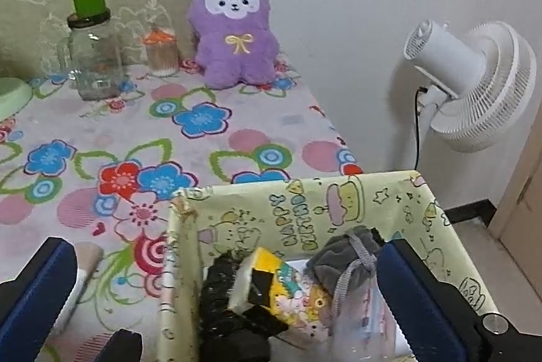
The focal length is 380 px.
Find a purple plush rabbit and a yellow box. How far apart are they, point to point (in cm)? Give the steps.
Purple plush rabbit: pixel (230, 8), depth: about 59.7 cm
Yellow box: pixel (288, 218), depth: about 28.4 cm
Offset in the image plane: about 27.2 cm
Depth offset = 59.7 - 28.4 = 31.3 cm
Distance = sqrt(offset in the image plane^2 + depth offset^2) = sqrt(27.2^2 + 31.3^2) = 41.5 cm
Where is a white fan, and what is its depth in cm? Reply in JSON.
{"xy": [481, 73], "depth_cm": 61.0}
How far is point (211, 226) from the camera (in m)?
0.285
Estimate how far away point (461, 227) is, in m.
1.231
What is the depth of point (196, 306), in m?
0.250
